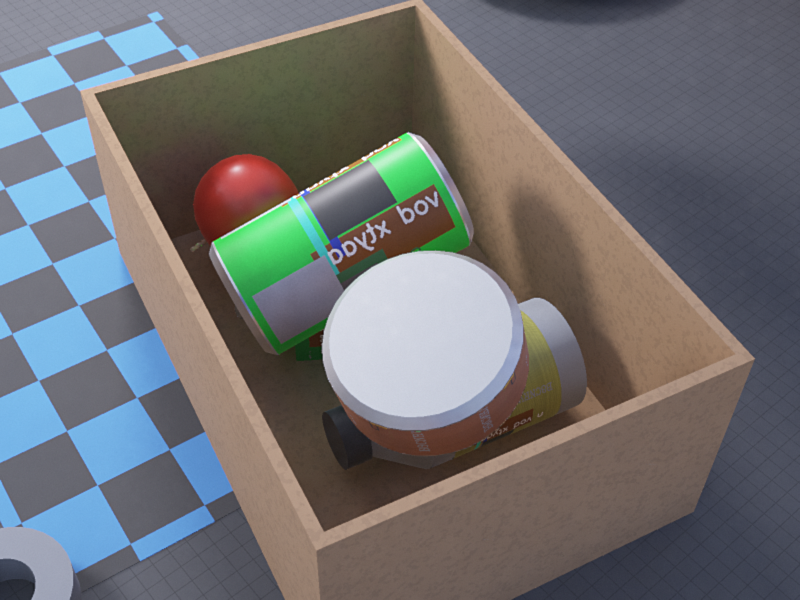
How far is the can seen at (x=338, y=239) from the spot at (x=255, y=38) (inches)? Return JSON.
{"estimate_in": 13.2}
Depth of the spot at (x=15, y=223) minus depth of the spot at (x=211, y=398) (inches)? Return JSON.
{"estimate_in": 6.6}
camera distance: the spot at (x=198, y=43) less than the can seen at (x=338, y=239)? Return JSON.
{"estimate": false}
